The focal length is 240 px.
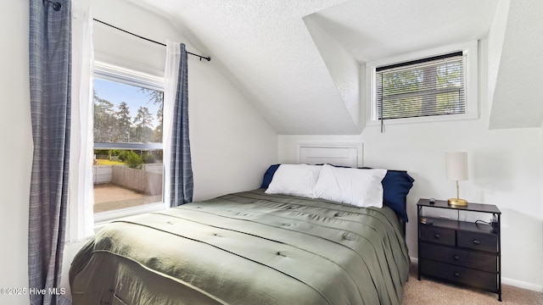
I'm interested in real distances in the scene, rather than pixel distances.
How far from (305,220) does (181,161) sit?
128cm

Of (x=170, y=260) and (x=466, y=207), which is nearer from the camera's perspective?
(x=170, y=260)

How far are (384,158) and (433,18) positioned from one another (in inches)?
54.5

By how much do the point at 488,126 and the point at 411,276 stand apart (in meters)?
1.54

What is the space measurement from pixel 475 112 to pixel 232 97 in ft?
8.16

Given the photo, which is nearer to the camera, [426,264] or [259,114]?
[426,264]

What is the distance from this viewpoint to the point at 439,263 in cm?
206

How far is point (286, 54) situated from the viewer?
2.26 m

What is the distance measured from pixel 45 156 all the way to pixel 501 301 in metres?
3.40

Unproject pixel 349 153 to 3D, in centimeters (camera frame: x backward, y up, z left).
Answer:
(-297, -2, -95)

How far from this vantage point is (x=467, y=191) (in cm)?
230

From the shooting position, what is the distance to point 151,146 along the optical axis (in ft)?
7.41

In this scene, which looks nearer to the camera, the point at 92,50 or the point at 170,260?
the point at 170,260

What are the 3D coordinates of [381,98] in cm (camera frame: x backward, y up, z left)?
(-284, 63, -129)

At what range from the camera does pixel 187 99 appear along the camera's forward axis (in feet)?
7.57

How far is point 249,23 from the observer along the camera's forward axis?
2078 mm

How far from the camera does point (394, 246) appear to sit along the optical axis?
1.83 metres

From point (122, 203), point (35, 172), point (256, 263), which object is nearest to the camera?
point (256, 263)

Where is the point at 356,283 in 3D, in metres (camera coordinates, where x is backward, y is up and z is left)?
(-1.05, -0.57, -0.37)

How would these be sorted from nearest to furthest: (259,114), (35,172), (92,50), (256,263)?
1. (256,263)
2. (35,172)
3. (92,50)
4. (259,114)

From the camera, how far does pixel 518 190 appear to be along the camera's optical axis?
2.09 meters

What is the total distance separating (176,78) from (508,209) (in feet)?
10.5

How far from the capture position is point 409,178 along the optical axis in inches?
94.5
